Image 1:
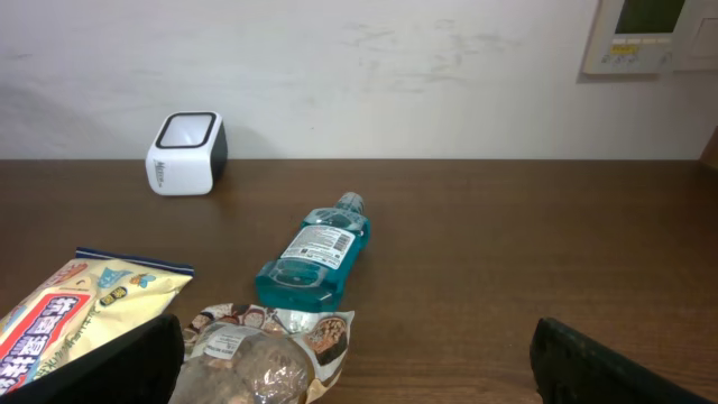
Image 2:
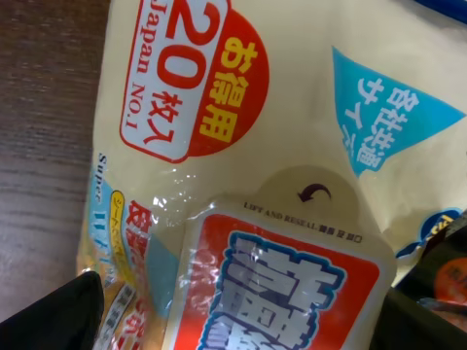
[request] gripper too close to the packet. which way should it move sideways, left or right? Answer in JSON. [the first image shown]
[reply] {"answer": "right"}
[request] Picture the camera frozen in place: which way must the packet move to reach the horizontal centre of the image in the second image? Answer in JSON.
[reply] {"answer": "left"}
